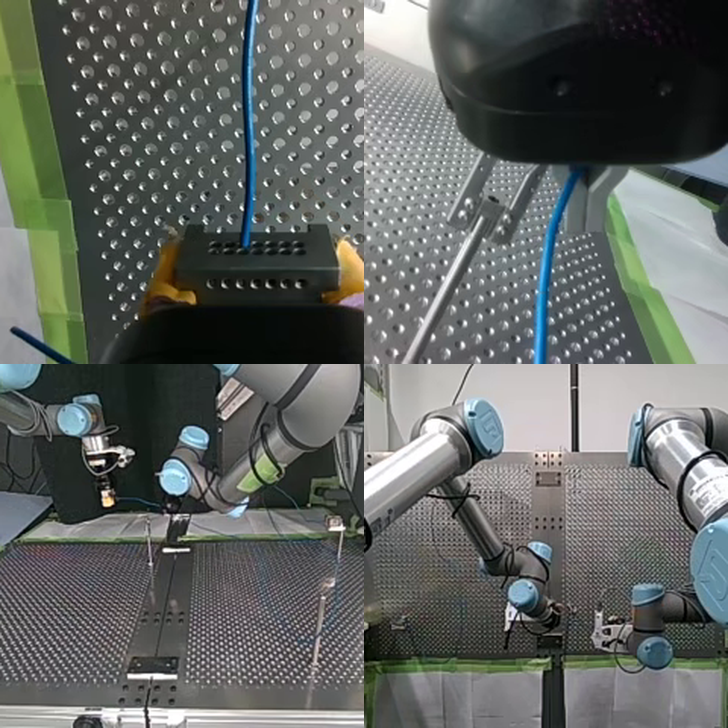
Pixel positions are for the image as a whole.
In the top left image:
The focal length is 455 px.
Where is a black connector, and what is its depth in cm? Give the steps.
Location: (257, 257)
Opposite edges: (175, 264), (337, 264)
Apparent size = 337 − 175 = 162 px
Physical size ≈ 4.2 cm
Depth = focal length × physical size / apparent size = 455 × 4.2 / 162 = 11.8 cm
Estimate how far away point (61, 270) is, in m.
0.395
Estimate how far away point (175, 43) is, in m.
0.328
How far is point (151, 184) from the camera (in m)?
0.363
